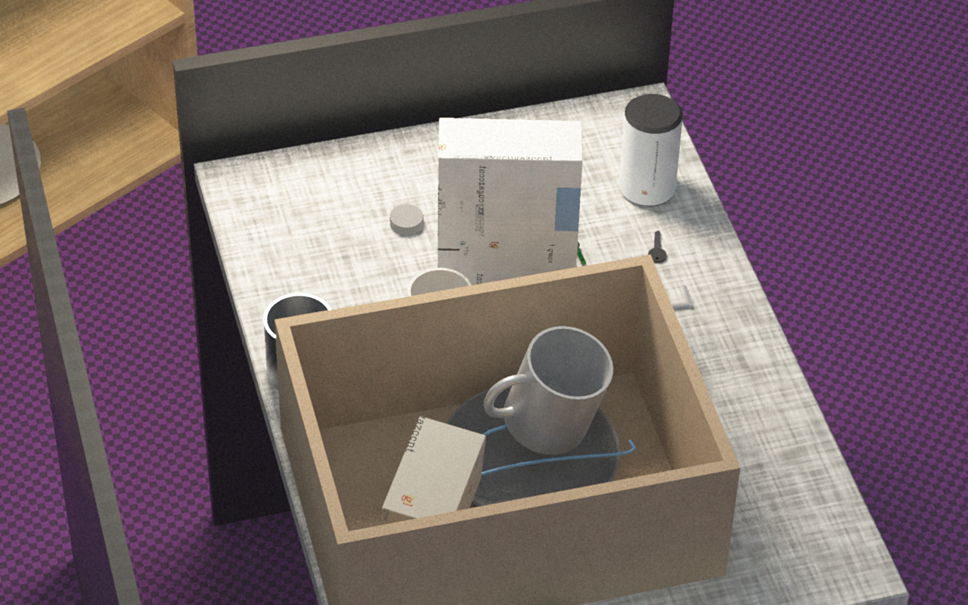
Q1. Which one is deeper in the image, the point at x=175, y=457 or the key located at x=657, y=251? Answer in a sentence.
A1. Of the key located at x=657, y=251 and the point at x=175, y=457, the more distant from the viewpoint is the point at x=175, y=457.

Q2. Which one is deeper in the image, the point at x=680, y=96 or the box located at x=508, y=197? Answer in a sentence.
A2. Of the box located at x=508, y=197 and the point at x=680, y=96, the more distant from the viewpoint is the point at x=680, y=96.

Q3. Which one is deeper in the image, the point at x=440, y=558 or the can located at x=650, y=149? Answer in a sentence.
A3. Of the can located at x=650, y=149 and the point at x=440, y=558, the more distant from the viewpoint is the can located at x=650, y=149.

